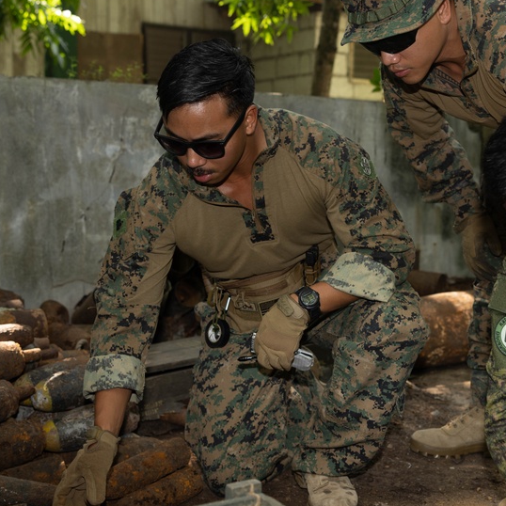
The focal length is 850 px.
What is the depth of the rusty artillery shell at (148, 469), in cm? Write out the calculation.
Endpoints: (106, 487), (189, 447)
True span ≈ 28.9 cm
Span in pixels = sqrt((189 - 106)^2 + (487 - 447)^2) = 92 px
Depth = focal length * true span / span in pixels = 850 * 28.9 / 92 = 267.0 cm
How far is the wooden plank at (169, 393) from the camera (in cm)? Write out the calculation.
Endpoints: (142, 397), (189, 397)
True span ≈ 19.6 cm
Span in pixels = 189 - 142 = 47 px
Depth = focal length * true span / span in pixels = 850 * 19.6 / 47 = 354.5 cm
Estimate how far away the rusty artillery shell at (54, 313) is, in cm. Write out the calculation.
Endpoints: (40, 309), (67, 309)
True span ≈ 14.5 cm
Span in pixels = 67 - 40 = 27 px
Depth = focal length * true span / span in pixels = 850 * 14.5 / 27 = 456.5 cm
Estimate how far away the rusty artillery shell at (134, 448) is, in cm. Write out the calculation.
Endpoints: (113, 461), (162, 441)
True span ≈ 17.6 cm
Span in pixels = sqrt((162 - 113)^2 + (461 - 441)^2) = 53 px
Depth = focal length * true span / span in pixels = 850 * 17.6 / 53 = 282.3 cm
